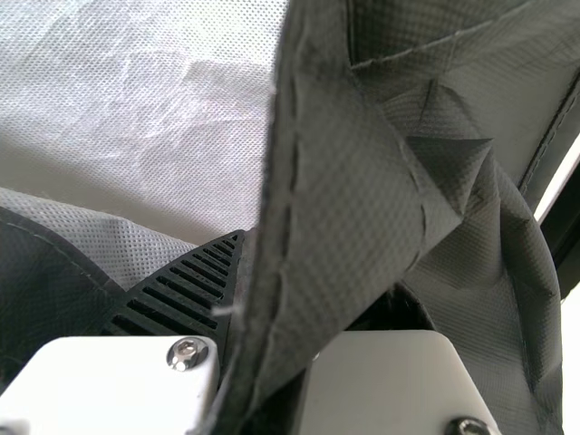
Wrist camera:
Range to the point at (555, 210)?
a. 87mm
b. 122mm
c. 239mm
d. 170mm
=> c. 239mm
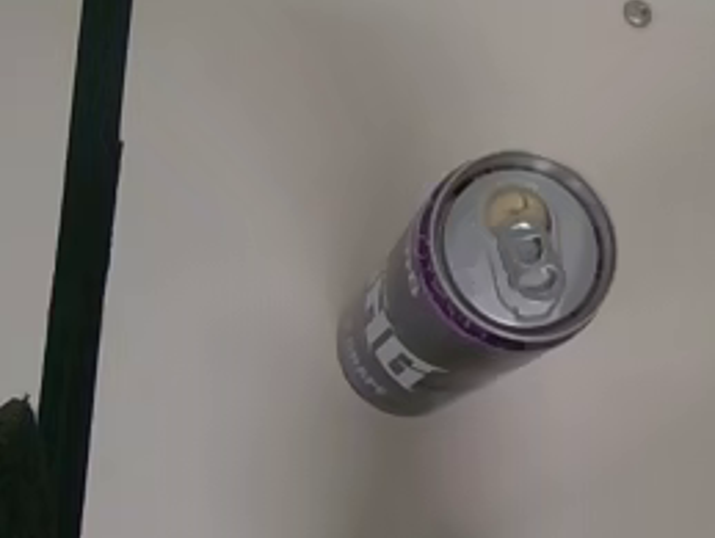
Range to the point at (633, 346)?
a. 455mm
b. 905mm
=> a. 455mm
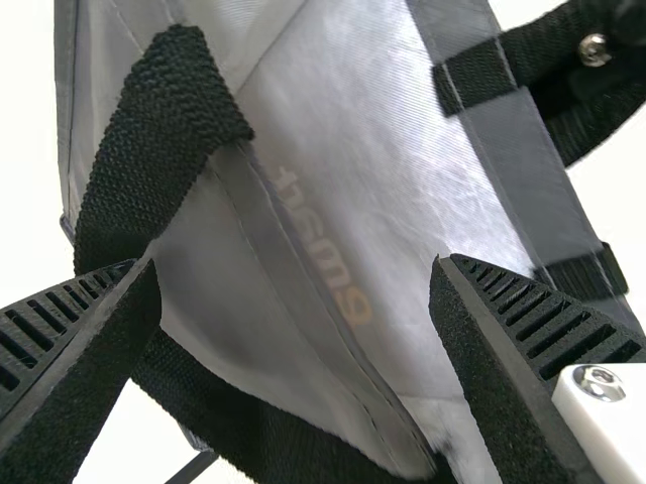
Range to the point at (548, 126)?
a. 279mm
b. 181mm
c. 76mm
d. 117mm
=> b. 181mm
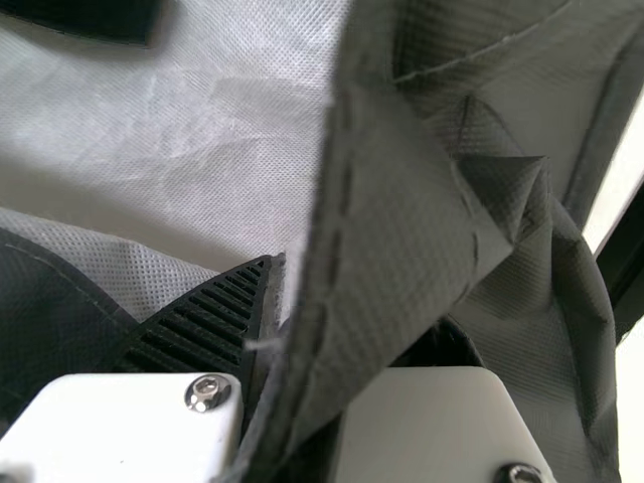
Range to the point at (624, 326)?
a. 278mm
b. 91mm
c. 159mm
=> a. 278mm
